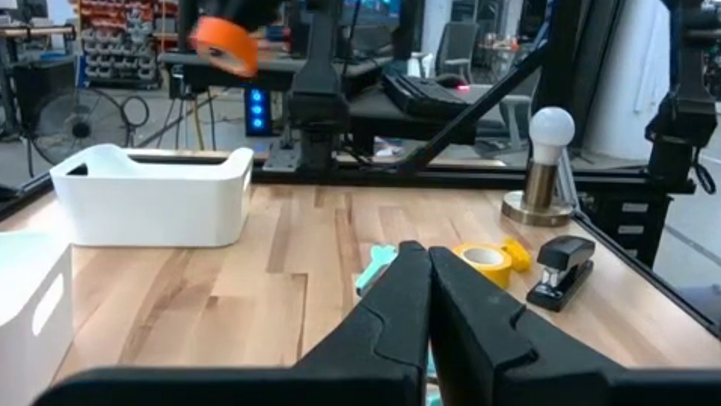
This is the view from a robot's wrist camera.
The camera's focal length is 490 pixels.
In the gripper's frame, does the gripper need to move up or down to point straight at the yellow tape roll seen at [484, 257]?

Down.

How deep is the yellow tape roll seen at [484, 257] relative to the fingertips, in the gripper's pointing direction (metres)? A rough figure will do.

0.28 m.

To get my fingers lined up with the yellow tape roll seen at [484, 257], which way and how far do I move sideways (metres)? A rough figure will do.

0.08 m right.

